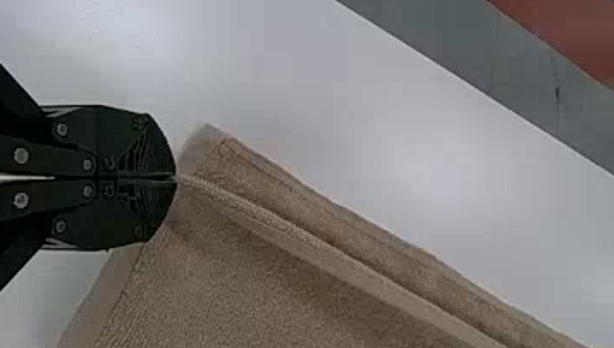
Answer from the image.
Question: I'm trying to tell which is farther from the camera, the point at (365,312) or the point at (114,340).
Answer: point at (365,312)

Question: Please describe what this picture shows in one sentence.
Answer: A black robotic gripper is at the edge of a brown towel that lies on a white surface, with grey and reddish areas visible in the upper right corner.

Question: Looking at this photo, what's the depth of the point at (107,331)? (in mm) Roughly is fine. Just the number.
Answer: 200

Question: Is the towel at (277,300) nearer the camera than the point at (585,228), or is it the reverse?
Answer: towel at (277,300)

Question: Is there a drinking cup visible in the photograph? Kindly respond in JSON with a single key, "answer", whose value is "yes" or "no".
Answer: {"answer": "no"}

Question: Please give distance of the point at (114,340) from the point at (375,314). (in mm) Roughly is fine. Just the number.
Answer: 167

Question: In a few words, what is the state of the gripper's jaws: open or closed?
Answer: Closed, or nearly so

